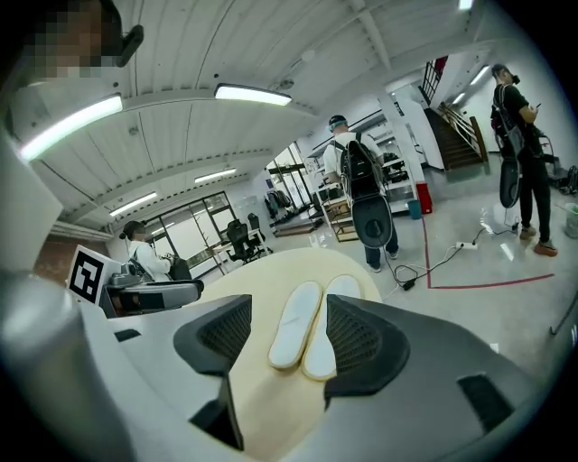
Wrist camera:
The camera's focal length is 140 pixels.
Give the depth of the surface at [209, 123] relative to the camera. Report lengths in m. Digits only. 1.89
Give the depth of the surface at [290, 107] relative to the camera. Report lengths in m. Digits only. 2.17
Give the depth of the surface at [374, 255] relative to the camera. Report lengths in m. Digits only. 1.33
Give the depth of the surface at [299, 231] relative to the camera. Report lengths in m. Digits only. 4.15
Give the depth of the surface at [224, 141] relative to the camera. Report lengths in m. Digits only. 2.66
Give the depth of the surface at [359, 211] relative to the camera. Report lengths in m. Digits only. 1.11
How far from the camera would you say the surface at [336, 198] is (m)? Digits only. 3.21
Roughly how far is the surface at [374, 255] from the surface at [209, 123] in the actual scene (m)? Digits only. 3.23
